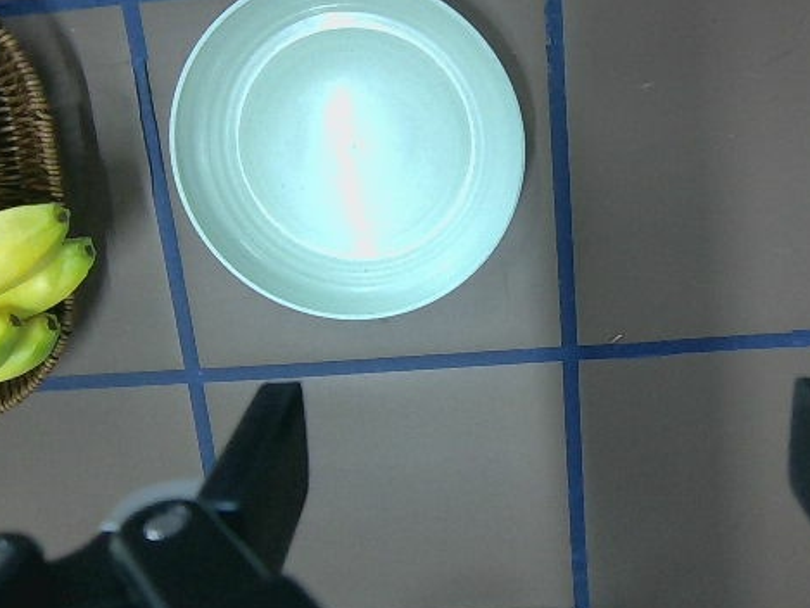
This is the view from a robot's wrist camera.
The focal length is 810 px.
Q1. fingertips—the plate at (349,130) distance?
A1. 33 cm

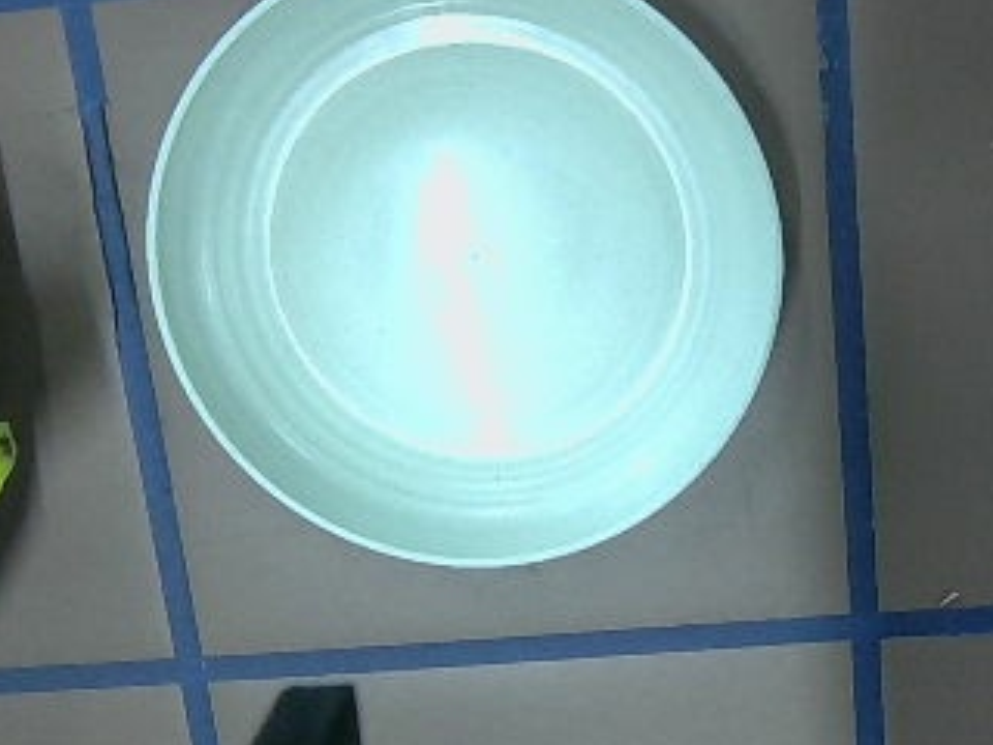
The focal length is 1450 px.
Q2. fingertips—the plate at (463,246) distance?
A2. 33 cm

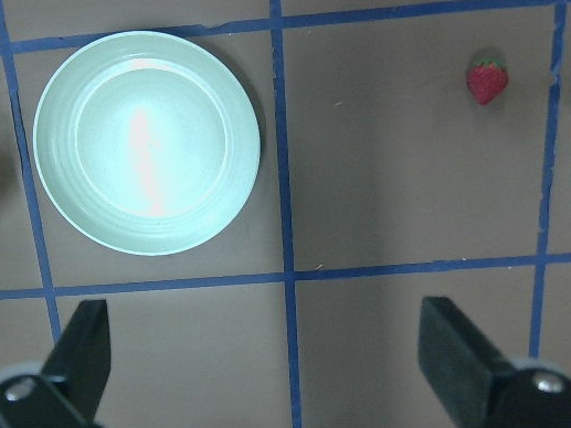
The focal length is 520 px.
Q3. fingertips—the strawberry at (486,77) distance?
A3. 35 cm

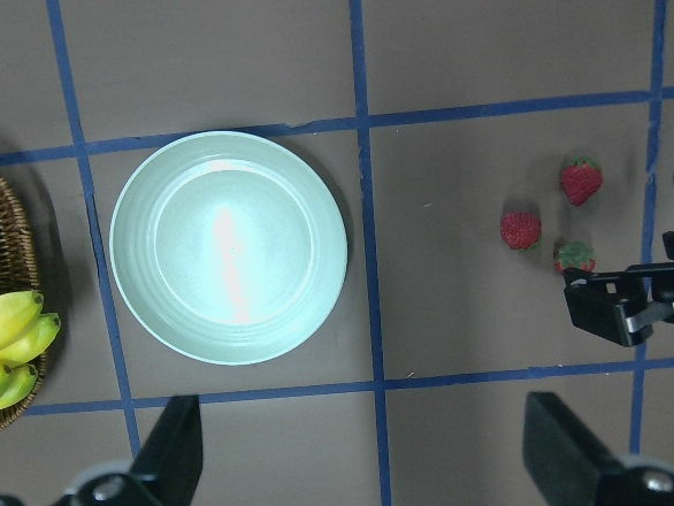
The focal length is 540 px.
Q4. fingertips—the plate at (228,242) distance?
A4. 32 cm

